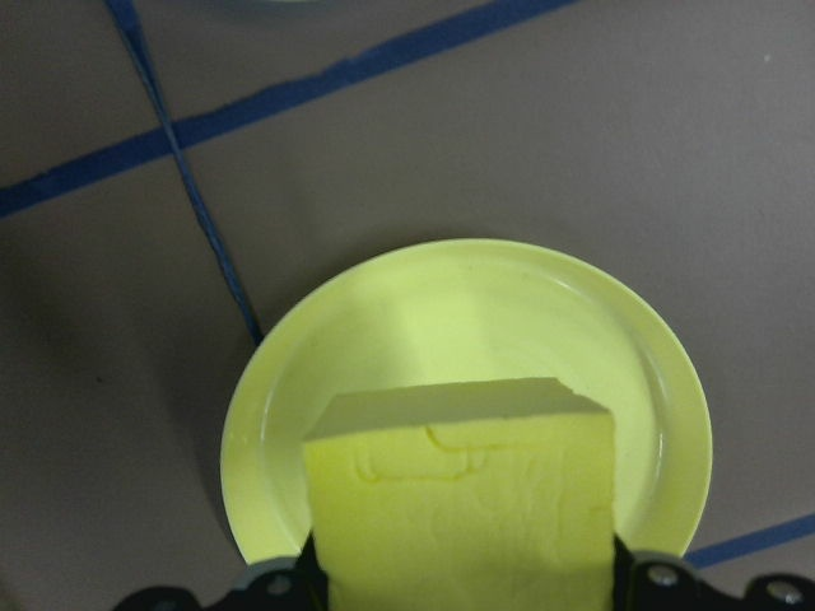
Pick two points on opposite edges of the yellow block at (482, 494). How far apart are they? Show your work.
Actual span ≈ 5.9 cm
Endpoints: (310, 494), (611, 494)
Span in pixels = 611 − 310 = 301 px
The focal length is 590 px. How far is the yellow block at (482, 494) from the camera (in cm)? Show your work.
Distance from the camera = focal length × actual span ÷ span in pixels = 590 × 5.9 ÷ 301 = 11.6 cm
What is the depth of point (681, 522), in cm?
25.3
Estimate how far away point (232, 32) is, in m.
0.208
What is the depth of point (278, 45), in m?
0.210
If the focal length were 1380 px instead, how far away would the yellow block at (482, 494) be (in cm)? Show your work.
Distance from the camera = focal length × actual span ÷ span in pixels = 1380 × 5.9 ÷ 301 = 27.0 cm
